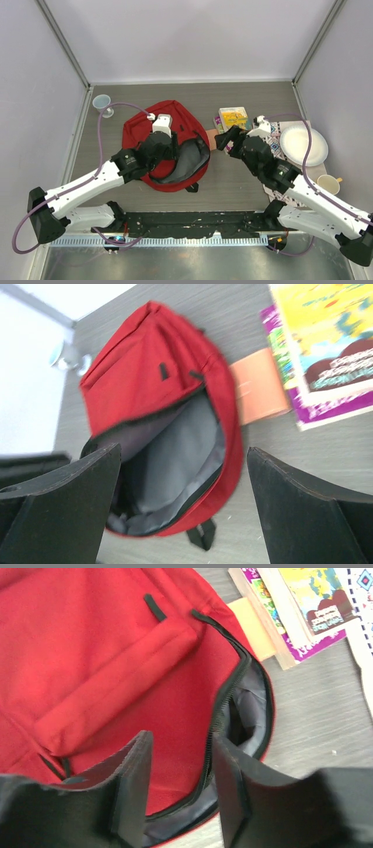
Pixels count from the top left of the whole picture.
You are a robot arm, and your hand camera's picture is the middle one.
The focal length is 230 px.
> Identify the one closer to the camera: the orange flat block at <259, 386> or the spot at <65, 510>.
The spot at <65, 510>.
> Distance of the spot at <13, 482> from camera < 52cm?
Yes.
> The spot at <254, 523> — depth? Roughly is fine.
32cm.
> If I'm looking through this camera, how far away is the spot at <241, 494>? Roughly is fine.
34cm.
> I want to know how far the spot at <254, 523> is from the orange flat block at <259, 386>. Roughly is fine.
20cm.
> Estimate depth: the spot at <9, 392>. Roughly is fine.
67cm.
